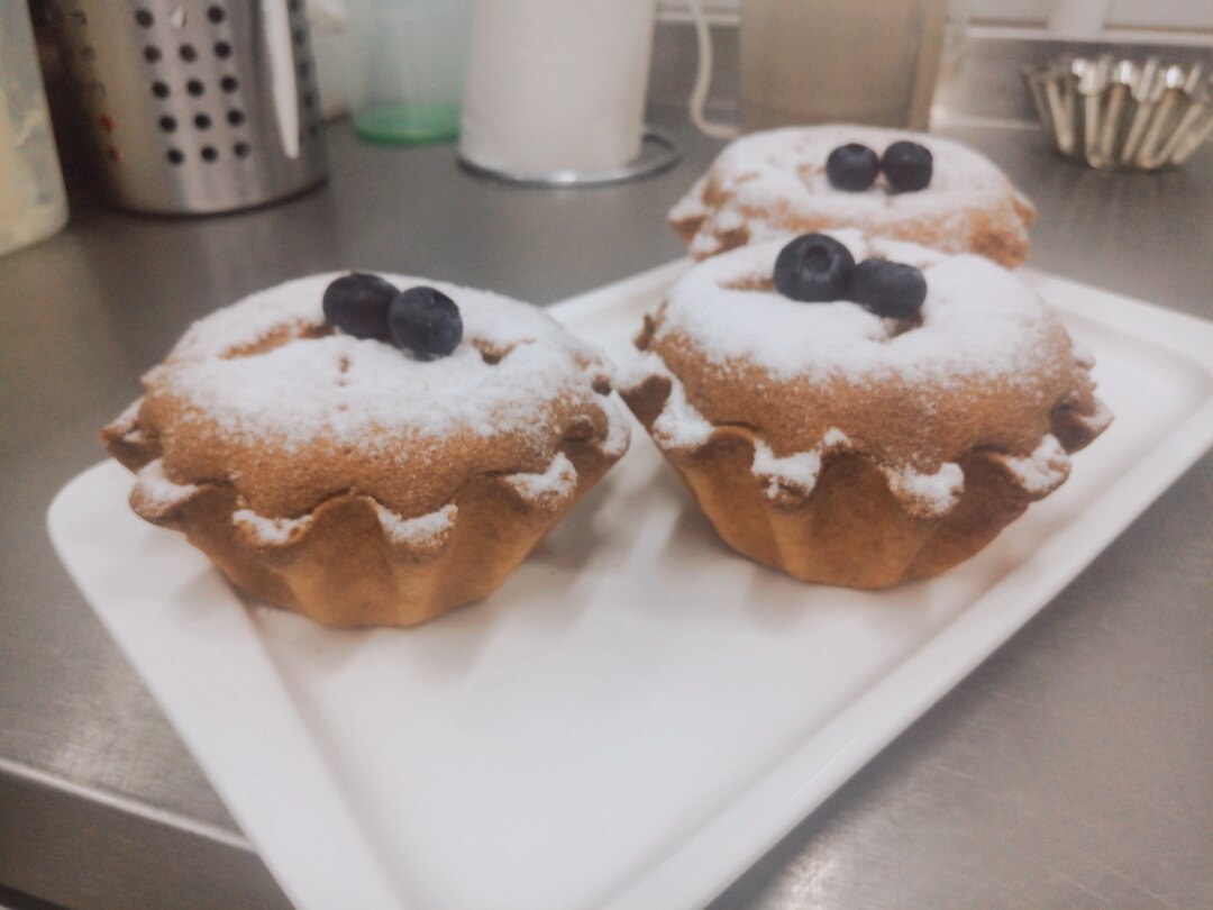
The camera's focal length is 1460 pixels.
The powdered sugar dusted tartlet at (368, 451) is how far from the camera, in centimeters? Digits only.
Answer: 24.6
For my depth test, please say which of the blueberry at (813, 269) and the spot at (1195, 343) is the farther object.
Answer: spot at (1195, 343)
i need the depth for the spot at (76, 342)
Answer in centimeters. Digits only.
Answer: 37.1
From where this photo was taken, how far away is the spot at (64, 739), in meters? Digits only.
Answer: 0.243
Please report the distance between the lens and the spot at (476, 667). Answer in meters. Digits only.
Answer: 0.254
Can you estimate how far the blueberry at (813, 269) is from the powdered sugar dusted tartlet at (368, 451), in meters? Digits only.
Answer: 0.091
